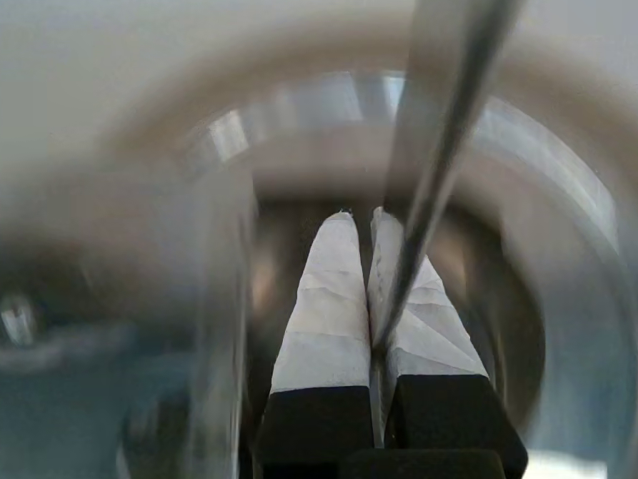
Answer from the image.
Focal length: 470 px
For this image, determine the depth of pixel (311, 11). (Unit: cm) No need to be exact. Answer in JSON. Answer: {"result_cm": 28}
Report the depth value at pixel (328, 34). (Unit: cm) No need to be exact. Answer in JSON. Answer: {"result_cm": 27}
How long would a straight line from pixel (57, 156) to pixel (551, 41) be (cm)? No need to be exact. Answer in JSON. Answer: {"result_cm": 28}
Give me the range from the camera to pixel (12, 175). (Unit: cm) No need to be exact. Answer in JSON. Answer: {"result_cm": 26}
